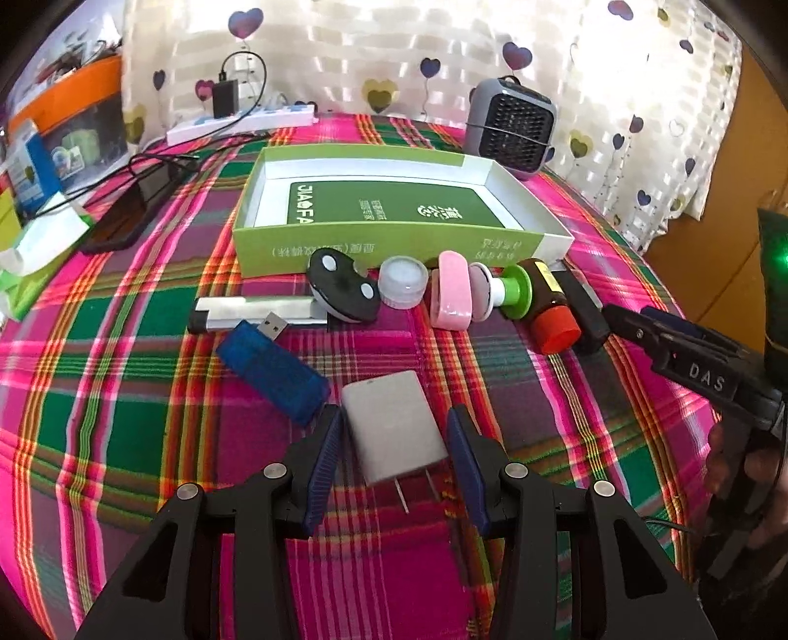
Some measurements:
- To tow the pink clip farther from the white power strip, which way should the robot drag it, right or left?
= right
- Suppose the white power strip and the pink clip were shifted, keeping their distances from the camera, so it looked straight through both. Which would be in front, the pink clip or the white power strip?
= the pink clip
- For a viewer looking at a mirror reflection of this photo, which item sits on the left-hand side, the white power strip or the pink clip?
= the pink clip
